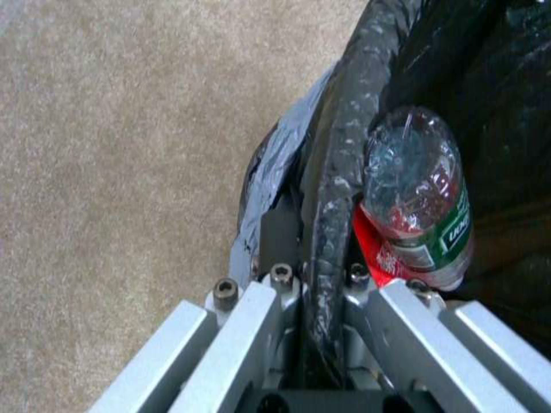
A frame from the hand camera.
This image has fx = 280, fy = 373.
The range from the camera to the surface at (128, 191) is 34.3 cm.
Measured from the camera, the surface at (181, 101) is 37.7 cm away.
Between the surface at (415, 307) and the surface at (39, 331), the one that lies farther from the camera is the surface at (39, 331).
